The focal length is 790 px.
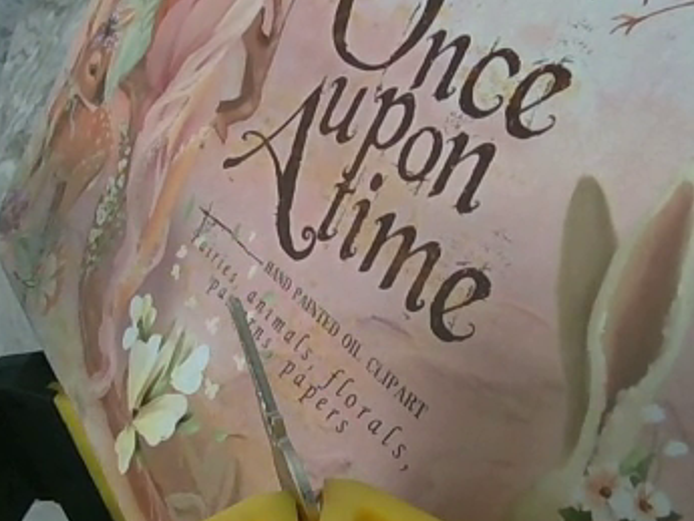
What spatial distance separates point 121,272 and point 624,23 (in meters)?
0.121

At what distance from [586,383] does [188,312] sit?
0.279 feet

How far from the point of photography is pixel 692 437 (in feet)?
0.253

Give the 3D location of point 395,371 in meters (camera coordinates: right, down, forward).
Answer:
(0.006, 0.015, 0.106)

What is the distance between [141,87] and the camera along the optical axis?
190mm

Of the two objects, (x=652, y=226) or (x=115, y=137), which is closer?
(x=652, y=226)

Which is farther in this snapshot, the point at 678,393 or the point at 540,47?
the point at 540,47

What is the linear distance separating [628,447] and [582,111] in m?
0.038

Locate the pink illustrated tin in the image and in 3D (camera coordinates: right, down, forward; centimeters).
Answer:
[497,151], at (1.9, -1.4, 10.1)

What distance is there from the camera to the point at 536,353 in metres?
0.091

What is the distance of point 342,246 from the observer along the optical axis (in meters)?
0.119

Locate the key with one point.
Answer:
(272, 415)

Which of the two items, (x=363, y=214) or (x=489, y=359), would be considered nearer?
(x=489, y=359)

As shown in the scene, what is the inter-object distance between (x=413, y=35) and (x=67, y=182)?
0.126 m

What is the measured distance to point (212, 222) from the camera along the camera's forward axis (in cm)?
15.2

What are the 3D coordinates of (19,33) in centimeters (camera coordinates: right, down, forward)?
(-25.6, -17.7, 59.0)

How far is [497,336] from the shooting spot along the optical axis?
0.095m

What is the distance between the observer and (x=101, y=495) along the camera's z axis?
0.222 meters

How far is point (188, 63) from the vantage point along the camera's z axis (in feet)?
0.577
